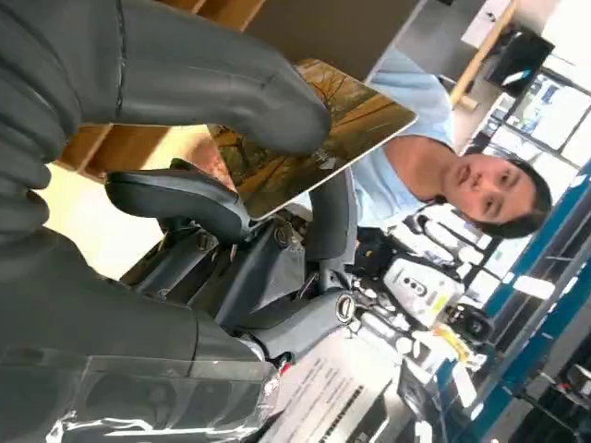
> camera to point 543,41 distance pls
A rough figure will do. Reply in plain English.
Point 543,41 sits about 2.9 m away.
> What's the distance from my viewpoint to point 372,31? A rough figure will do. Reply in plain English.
It's about 0.3 m away.
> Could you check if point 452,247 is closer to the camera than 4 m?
Yes.
